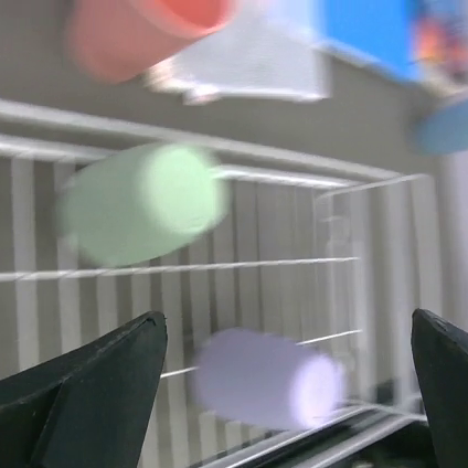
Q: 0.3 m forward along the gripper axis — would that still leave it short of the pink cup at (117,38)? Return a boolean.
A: False
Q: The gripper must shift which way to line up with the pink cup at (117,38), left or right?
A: left
